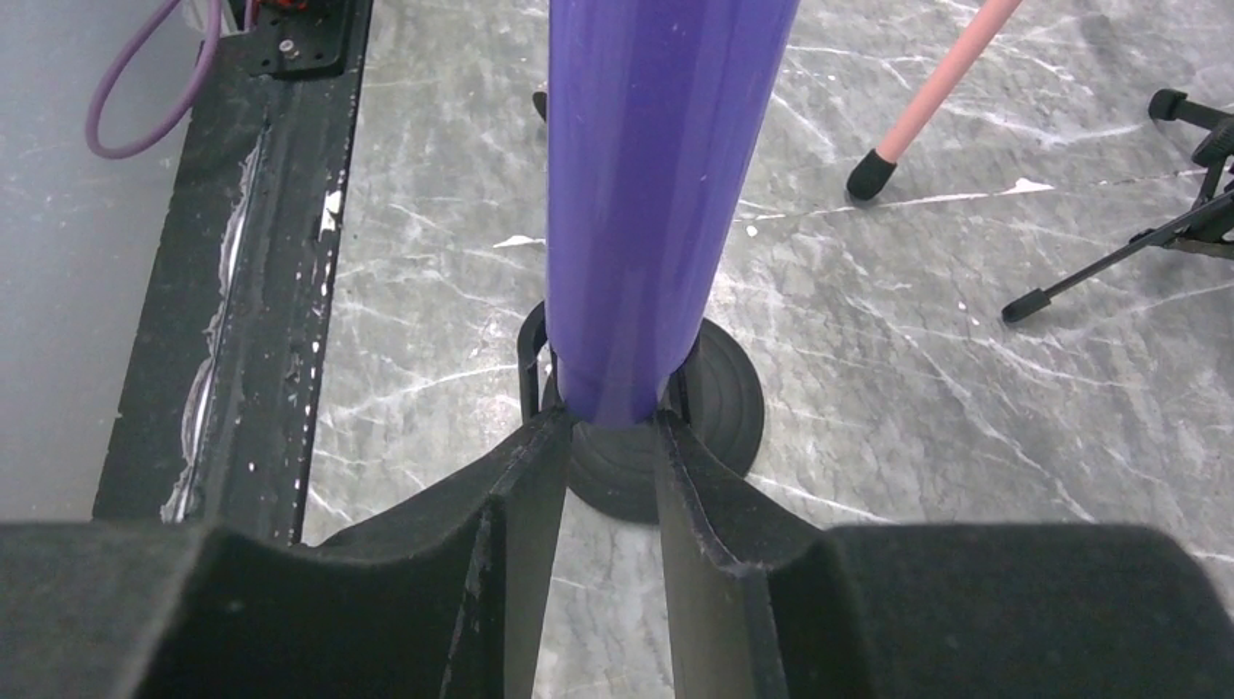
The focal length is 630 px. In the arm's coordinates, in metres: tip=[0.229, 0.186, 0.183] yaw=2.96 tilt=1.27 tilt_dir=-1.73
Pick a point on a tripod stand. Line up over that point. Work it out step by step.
Tripod stand: pixel (1193, 233)
Going straight down, the gripper lands at: (604, 425)
Error right in the picture: about 0.281 m
Error up in the picture: about 0.137 m
Picture right, in the arm's axes = (cos(yaw), sin(yaw)) = (cos(2.96), sin(2.96)) = (-0.984, 0.181)
Picture up, in the arm's axes = (-sin(yaw), cos(yaw)) = (-0.181, -0.984)
Move = error right * picture right + error up * picture up = 0.281 * (-0.984, 0.181) + 0.137 * (-0.181, -0.984) = (-0.301, -0.084) m
Target = tip + move = (0.229, 0.186) + (-0.301, -0.084) = (-0.072, 0.102) m
Length of the move = sqrt((-0.301)^2 + (-0.084)^2) = 0.313 m
Lined up before the move (within 0.02 m)? 0.313 >= 0.02, so no
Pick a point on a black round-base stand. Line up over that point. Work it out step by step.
Black round-base stand: pixel (713, 385)
Going straight down, the gripper lands at: (604, 425)
Error right in the picture: about 0.033 m
Error up in the picture: about 0.068 m
Picture right, in the arm's axes = (cos(yaw), sin(yaw)) = (cos(2.96), sin(2.96)) = (-0.984, 0.181)
Picture up, in the arm's axes = (-sin(yaw), cos(yaw)) = (-0.181, -0.984)
Move = error right * picture right + error up * picture up = 0.033 * (-0.984, 0.181) + 0.068 * (-0.181, -0.984) = (-0.045, -0.061) m
Target = tip + move = (0.229, 0.186) + (-0.045, -0.061) = (0.184, 0.125) m
Length of the move = sqrt((-0.045)^2 + (-0.061)^2) = 0.076 m
Lined up before the move (within 0.02 m)? 0.076 >= 0.02, so no
